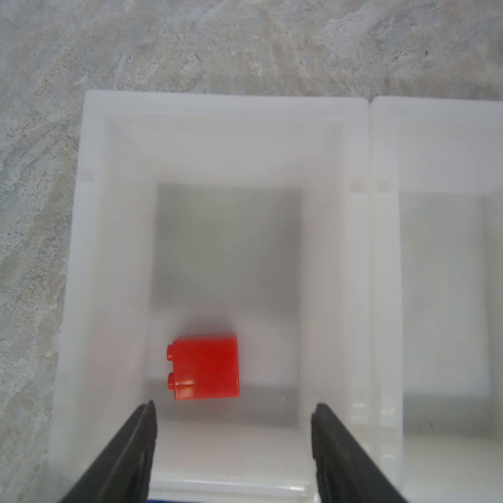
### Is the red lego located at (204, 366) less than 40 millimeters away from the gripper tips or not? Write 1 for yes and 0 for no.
0

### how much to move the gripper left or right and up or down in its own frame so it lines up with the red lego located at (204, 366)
left 17 millimeters and down 40 millimeters

